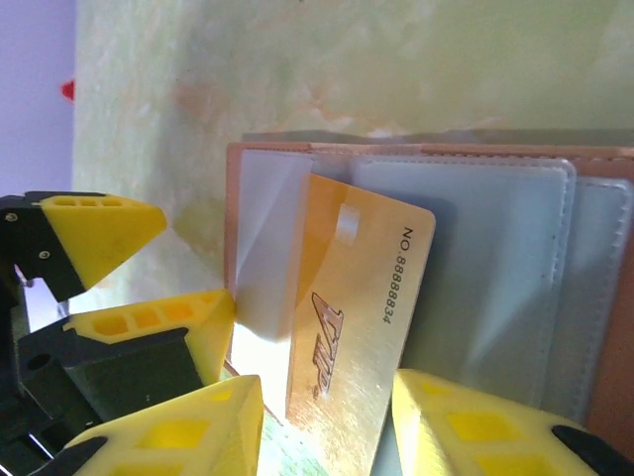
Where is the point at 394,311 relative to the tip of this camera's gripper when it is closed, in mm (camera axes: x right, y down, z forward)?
(18, -18, 7)

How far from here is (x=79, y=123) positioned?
46.8 centimetres

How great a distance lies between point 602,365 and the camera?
7.3 cm

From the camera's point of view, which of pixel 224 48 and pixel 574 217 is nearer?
pixel 574 217

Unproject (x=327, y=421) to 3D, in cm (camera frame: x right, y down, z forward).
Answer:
(0.2, 5.8, 12.3)

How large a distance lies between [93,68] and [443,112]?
0.44 metres

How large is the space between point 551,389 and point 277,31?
151 millimetres

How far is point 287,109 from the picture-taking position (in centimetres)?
14.9

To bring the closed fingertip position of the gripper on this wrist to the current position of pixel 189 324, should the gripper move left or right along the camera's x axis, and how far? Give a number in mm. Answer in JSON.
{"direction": "left", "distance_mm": 49}

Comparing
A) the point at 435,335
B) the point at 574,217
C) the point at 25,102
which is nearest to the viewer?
the point at 574,217

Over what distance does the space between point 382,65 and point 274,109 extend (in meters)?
0.06

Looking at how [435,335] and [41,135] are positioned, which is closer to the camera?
[435,335]

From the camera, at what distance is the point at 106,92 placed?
1.198 ft

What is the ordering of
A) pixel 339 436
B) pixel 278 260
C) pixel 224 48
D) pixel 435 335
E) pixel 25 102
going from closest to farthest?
pixel 435 335 < pixel 339 436 < pixel 278 260 < pixel 224 48 < pixel 25 102

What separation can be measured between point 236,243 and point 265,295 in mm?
35

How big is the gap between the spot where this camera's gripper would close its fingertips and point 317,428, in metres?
0.04

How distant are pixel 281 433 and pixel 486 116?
0.427 feet

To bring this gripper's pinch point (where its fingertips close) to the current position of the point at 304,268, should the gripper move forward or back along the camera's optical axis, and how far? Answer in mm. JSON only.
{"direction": "forward", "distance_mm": 36}

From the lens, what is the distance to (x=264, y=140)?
0.533 feet

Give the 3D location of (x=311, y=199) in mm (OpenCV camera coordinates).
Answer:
(-3, -13, 126)

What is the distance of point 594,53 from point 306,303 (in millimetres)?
98

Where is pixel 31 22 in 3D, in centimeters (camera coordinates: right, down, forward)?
(-38.9, -29.2, 51.6)

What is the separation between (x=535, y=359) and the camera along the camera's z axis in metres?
0.08

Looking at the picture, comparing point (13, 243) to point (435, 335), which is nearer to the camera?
point (435, 335)

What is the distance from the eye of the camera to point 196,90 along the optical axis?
0.698 ft

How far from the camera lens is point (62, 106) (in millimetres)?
558

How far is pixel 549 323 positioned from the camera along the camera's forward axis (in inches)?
3.15
